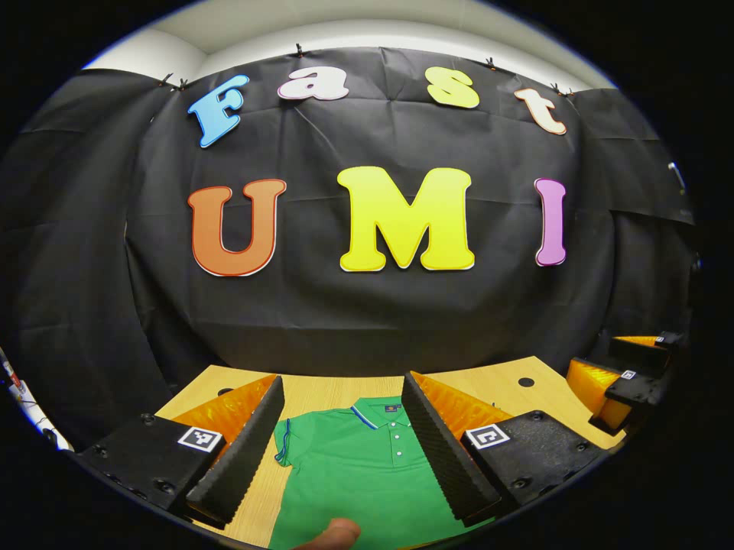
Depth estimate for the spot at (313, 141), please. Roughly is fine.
0.55 m
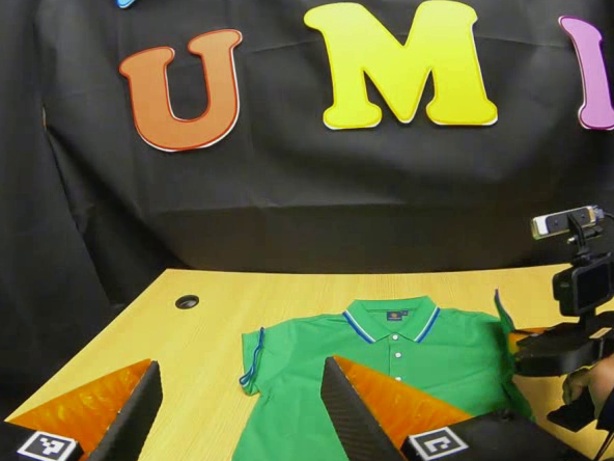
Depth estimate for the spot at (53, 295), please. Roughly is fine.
0.63 m
